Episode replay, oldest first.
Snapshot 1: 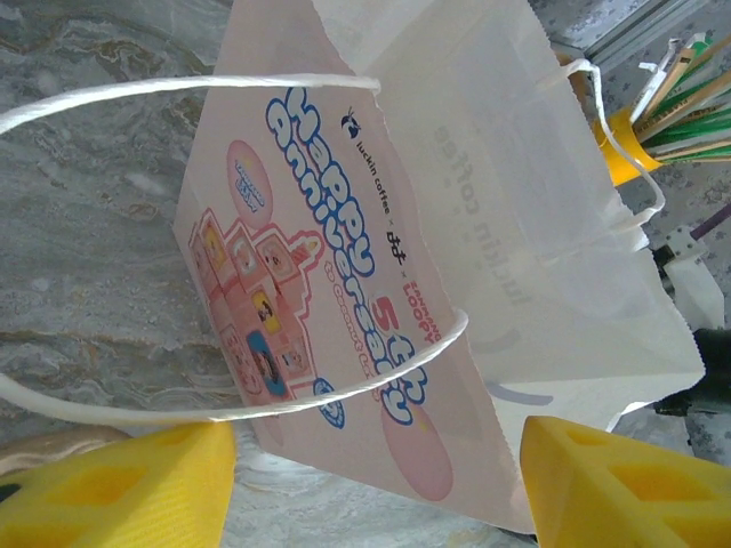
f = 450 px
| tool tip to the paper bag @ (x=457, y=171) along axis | 18.0 centimetres. |
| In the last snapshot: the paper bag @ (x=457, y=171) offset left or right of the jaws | Right 4.4 centimetres. |
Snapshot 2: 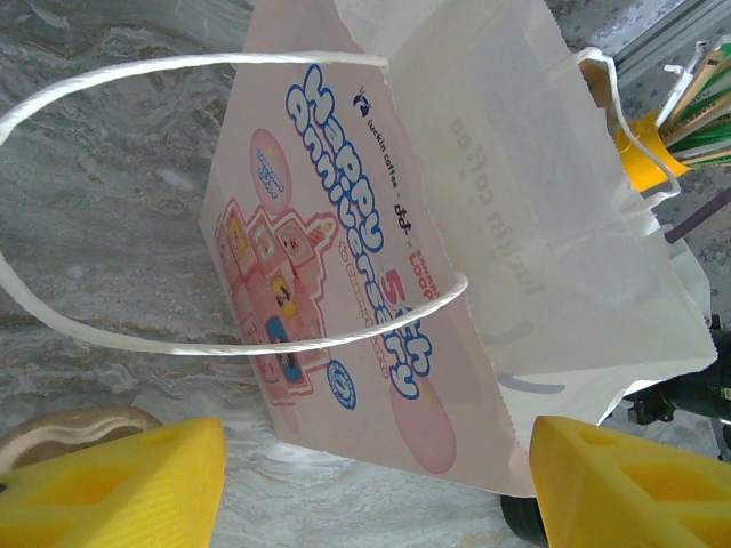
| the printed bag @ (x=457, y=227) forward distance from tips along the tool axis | 19.3 centimetres. |
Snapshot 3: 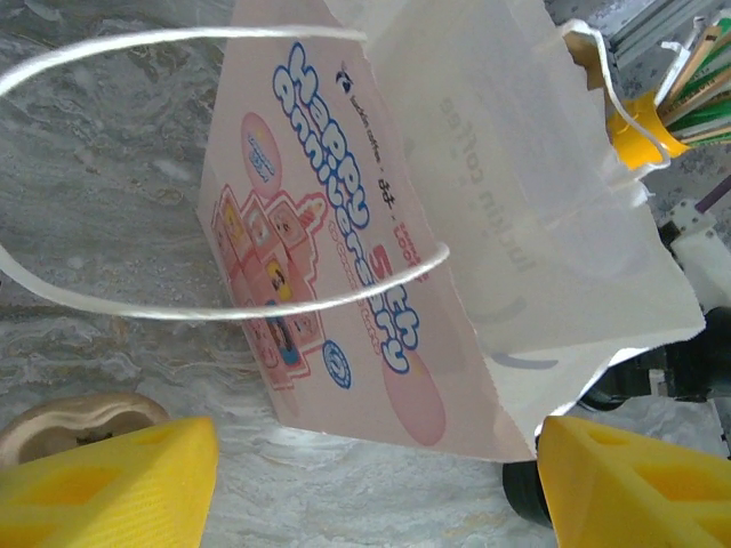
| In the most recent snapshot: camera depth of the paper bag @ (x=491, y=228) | 25.2 centimetres. |
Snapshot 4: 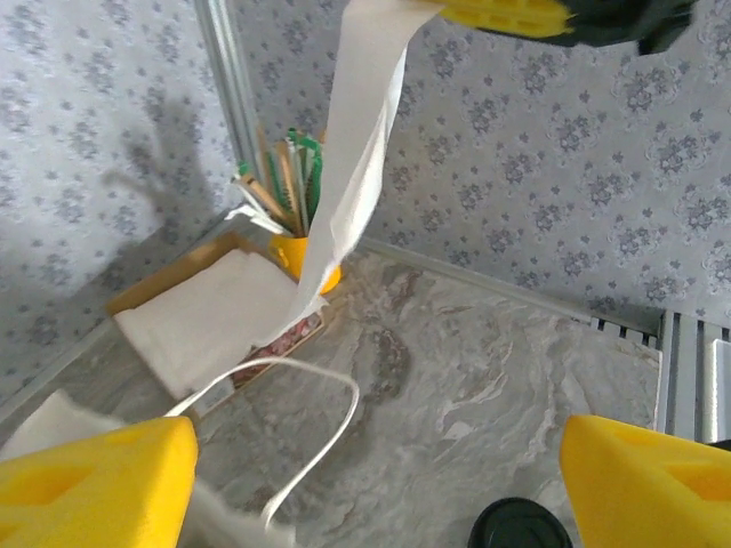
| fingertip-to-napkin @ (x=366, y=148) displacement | Left 0.4 centimetres, up 4.2 centimetres and forward 10.1 centimetres. |
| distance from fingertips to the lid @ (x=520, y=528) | 38.1 centimetres. |
